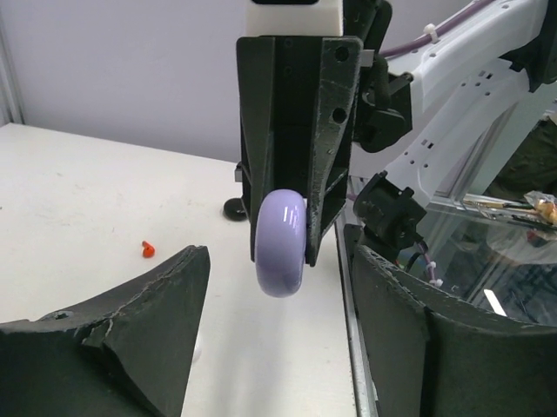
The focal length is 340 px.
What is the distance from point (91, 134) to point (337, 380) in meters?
0.737

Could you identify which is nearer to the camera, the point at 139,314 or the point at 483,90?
the point at 139,314

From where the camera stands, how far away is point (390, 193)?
17.74 inches

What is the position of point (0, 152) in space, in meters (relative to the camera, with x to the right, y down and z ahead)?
(-0.518, -0.111, 0.628)

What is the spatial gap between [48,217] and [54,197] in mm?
55

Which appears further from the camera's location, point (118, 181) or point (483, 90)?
point (118, 181)

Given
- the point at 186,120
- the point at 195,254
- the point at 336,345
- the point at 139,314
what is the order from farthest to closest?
the point at 186,120, the point at 336,345, the point at 195,254, the point at 139,314

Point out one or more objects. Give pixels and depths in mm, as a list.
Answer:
- red earbud (147,249): 476 mm

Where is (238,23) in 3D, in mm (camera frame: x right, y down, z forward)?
(-77, -358, 641)

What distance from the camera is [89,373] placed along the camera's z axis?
61 mm

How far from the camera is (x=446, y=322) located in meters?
0.067

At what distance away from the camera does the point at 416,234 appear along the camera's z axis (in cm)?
45.6

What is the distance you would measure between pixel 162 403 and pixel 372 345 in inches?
2.70

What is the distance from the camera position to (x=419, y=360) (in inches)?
2.98

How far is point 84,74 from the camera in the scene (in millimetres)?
709

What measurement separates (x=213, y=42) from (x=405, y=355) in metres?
0.703

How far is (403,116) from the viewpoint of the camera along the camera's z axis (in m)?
0.327

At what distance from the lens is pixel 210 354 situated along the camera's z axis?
1.220ft
